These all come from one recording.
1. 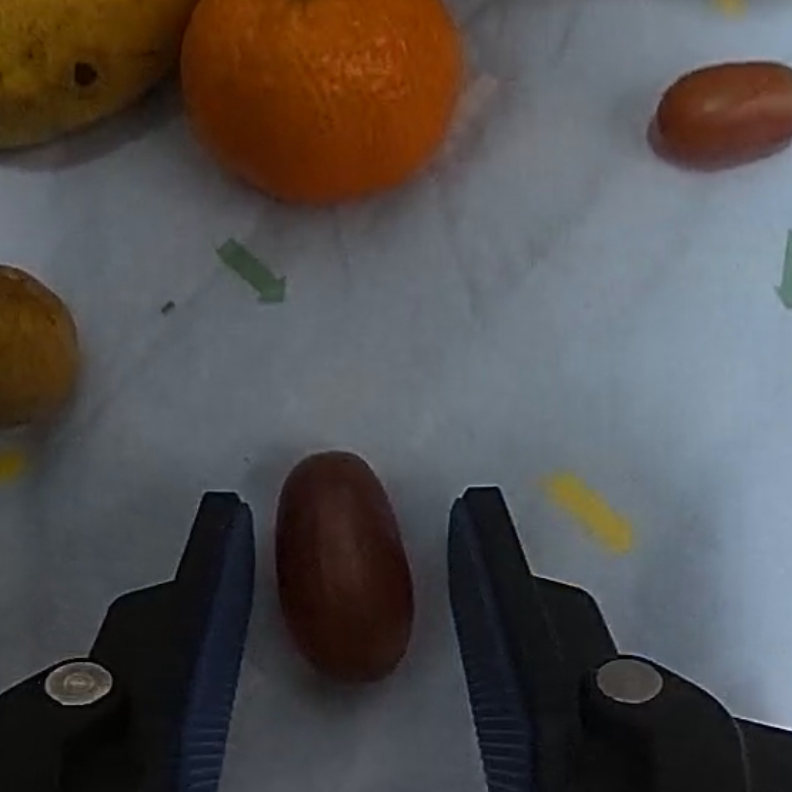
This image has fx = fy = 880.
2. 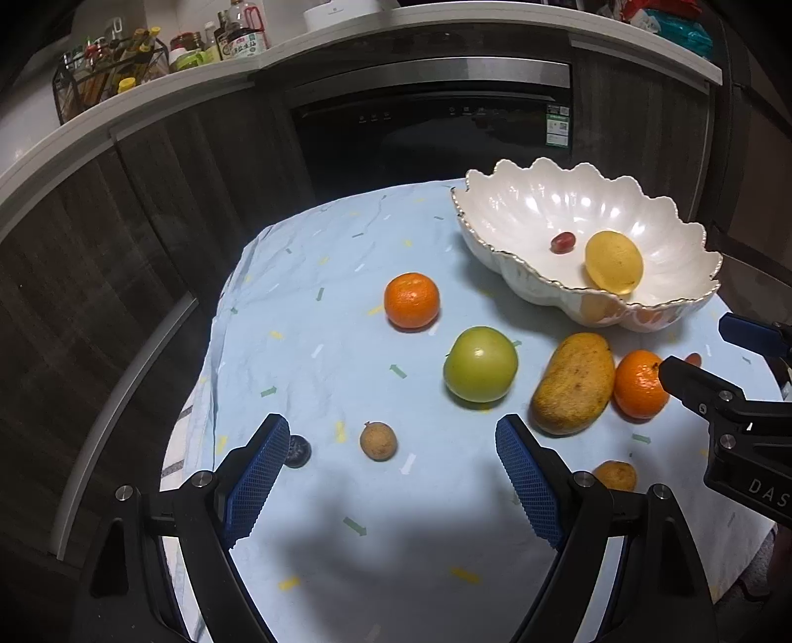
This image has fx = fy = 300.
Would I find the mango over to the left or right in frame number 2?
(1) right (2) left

(1) right

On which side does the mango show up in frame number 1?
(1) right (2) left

(2) left

